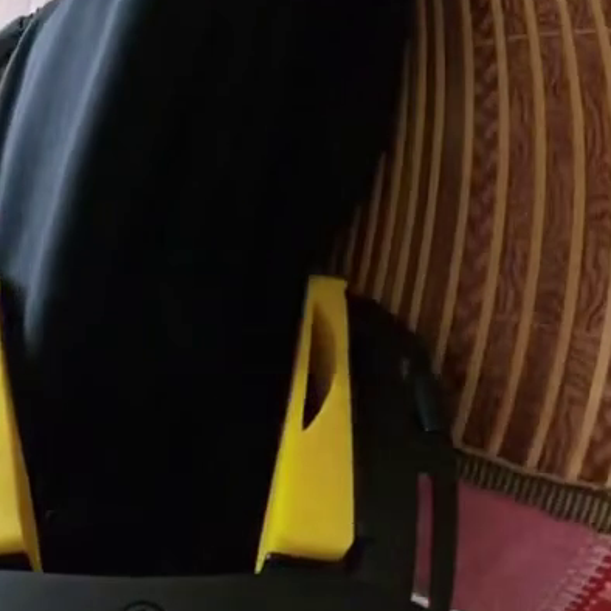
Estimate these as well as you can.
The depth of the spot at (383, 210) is 14.2 cm.
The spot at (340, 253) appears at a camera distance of 15.0 cm.
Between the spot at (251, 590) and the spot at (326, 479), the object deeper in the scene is the spot at (326, 479).
